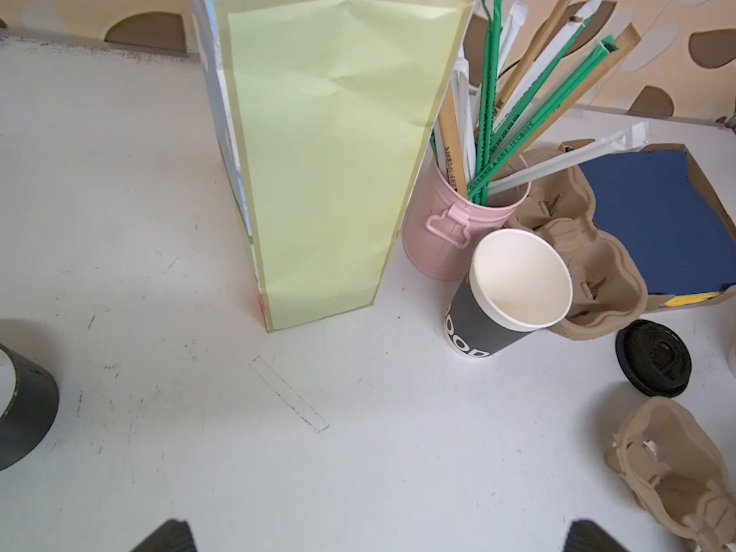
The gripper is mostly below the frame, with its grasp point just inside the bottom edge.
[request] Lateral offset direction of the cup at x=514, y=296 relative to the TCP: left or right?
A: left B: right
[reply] B: right
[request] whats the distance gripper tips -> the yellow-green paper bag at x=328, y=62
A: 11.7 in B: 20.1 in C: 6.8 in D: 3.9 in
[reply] C: 6.8 in
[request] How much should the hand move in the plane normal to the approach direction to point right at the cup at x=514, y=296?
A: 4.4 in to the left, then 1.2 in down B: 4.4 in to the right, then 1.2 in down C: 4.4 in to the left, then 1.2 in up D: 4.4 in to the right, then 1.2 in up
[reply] B: 4.4 in to the right, then 1.2 in down
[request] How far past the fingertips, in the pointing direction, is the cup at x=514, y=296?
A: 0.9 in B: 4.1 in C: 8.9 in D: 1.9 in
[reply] C: 8.9 in
